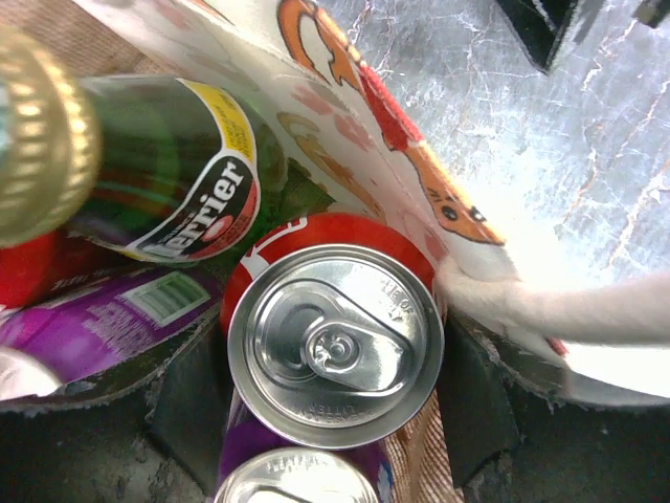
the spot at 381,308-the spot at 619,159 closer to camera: the spot at 381,308
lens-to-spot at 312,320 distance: 4 inches
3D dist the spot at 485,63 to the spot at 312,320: 7 inches
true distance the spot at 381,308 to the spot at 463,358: 1 inch
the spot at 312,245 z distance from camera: 4 inches
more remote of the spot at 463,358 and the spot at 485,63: the spot at 485,63
